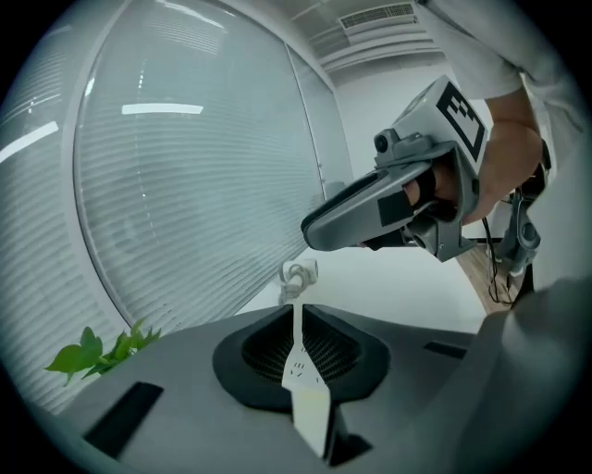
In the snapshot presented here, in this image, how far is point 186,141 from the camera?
27.9 centimetres

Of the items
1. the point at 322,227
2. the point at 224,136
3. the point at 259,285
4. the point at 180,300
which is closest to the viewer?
the point at 322,227

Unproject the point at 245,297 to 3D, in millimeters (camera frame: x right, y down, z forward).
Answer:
(-181, 215, 449)

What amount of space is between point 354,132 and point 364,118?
9.25 inches

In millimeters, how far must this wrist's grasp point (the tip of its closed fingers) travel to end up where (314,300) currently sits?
246

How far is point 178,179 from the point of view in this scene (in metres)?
0.282

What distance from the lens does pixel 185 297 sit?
0.968 feet

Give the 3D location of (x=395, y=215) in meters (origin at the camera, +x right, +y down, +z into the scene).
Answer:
(0.075, -0.016, 0.093)

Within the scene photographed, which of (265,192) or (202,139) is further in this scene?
(265,192)

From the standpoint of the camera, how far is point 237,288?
16.85 inches

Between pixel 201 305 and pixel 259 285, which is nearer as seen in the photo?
pixel 201 305

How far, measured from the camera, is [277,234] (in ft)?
1.938

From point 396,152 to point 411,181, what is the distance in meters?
0.052

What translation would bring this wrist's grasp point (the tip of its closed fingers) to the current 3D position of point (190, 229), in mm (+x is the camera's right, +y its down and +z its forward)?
(-291, -72, 207)

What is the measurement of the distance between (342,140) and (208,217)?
5.171 feet

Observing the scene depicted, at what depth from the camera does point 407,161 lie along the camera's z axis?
97mm

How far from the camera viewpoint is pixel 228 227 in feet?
1.342

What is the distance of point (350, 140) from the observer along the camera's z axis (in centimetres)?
145.9

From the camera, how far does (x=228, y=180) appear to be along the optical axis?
1.302ft

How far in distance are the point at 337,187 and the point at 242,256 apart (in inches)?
37.11

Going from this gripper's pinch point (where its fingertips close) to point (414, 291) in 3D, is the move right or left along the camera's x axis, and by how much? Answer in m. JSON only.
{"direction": "right", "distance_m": 0.275}

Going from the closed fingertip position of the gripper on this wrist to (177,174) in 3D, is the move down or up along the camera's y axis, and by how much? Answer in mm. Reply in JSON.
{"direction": "up", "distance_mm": 212}

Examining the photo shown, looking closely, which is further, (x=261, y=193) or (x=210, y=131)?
(x=261, y=193)

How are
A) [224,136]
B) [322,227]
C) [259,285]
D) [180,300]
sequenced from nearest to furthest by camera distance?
1. [322,227]
2. [180,300]
3. [224,136]
4. [259,285]

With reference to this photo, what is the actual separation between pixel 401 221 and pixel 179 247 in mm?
433

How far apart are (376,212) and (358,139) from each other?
1890 millimetres

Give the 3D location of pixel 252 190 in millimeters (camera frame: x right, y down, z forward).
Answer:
(-161, -164, 472)
